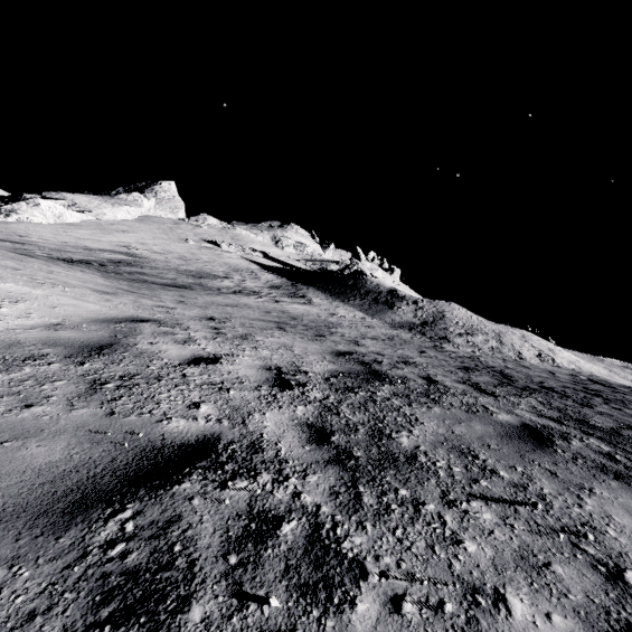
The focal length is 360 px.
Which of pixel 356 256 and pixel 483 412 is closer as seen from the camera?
pixel 483 412

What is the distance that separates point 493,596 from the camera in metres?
1.66

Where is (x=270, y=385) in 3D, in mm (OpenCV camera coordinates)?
(-543, 828, 4248)

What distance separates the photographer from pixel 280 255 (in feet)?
155

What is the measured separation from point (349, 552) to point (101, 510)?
4.09ft

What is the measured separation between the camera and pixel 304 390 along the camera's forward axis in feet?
14.4

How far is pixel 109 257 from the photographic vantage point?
20480 millimetres

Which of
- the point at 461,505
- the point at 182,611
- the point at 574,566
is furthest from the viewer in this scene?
the point at 461,505

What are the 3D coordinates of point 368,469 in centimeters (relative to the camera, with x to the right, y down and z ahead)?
(40, 118, 272)

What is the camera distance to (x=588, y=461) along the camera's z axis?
3.61m

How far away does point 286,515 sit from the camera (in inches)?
79.3

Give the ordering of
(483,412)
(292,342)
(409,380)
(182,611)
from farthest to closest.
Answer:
1. (292,342)
2. (409,380)
3. (483,412)
4. (182,611)

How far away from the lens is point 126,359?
3893 mm

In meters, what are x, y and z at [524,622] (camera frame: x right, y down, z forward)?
(0.92, 1.36, 1.55)

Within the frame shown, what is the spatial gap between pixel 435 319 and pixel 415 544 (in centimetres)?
2359

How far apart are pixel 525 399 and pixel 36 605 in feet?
23.7

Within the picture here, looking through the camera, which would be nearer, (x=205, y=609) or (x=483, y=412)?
(x=205, y=609)

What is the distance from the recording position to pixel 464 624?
1488 millimetres

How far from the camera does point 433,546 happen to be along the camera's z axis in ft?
6.40

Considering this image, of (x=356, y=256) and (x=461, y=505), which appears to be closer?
(x=461, y=505)

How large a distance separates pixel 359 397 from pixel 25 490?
136 inches

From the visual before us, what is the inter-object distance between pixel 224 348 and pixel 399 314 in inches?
763

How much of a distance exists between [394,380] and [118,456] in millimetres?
4441
